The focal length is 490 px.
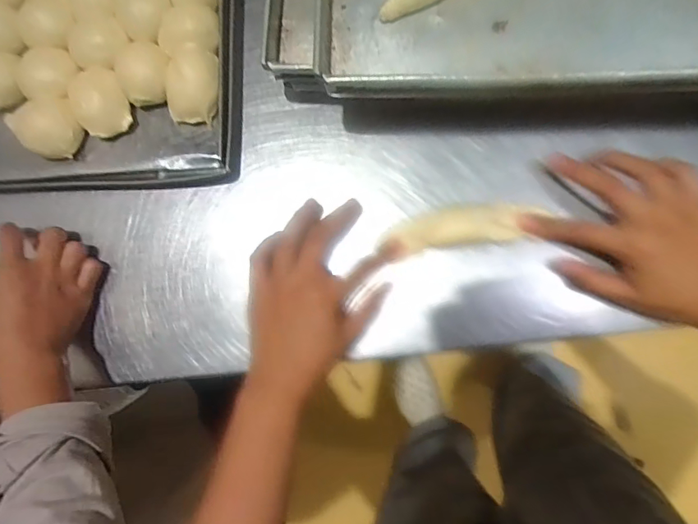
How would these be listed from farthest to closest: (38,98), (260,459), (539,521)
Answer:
(539,521), (38,98), (260,459)

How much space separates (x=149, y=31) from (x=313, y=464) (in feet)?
3.69

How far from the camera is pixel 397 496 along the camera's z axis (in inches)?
25.61

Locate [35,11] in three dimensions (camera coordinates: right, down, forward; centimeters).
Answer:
(-26.8, -21.4, 41.8)

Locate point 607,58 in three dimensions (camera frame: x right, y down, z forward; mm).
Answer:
(181, -142, 343)

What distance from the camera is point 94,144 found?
425 millimetres

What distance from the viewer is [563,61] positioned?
0.35 metres

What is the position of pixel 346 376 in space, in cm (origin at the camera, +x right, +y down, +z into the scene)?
(-0.7, 28.9, 123.3)

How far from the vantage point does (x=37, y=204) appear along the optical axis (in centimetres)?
42.1

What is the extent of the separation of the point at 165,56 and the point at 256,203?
144 mm

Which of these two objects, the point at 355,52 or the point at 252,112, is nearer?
the point at 355,52

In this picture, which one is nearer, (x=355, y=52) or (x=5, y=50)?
(x=355, y=52)

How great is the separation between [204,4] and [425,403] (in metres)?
0.97

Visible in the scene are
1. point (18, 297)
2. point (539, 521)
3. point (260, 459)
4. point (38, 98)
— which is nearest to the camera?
point (260, 459)

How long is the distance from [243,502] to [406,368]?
879 millimetres

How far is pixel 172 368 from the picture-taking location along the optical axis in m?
0.42

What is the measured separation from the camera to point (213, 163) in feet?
1.39

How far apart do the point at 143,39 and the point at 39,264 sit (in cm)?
20.4

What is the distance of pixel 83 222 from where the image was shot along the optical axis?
425 millimetres

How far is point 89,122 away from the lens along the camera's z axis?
41.1cm

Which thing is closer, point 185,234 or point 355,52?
point 355,52

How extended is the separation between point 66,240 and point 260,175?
17.1 cm

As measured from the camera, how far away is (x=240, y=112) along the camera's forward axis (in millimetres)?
431
